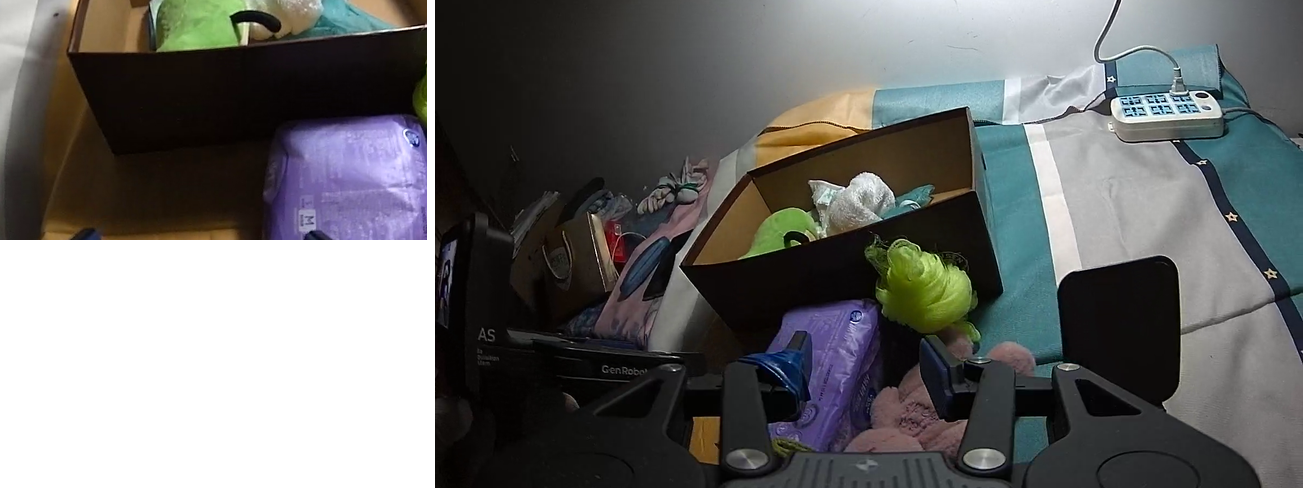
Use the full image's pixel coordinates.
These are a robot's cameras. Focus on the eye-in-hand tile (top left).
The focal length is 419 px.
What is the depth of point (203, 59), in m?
0.237
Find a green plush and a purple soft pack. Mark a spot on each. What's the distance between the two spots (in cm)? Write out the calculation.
Green plush: at (197, 22), depth ≈ 28.9 cm
Purple soft pack: at (350, 204), depth ≈ 21.8 cm
Gap in the image plane ≈ 14.6 cm
Depth gap = 28.9 − 21.8 = 7.1 cm
Straight-line distance = √(gap in the image plane² + depth gap²) = √(14.6² + 7.1²) = 16.2 cm
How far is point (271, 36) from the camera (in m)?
0.349
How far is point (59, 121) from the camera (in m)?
0.381
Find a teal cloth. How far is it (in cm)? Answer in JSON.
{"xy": [349, 18], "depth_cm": 35.7}
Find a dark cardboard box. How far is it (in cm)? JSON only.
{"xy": [247, 93], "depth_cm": 26.4}
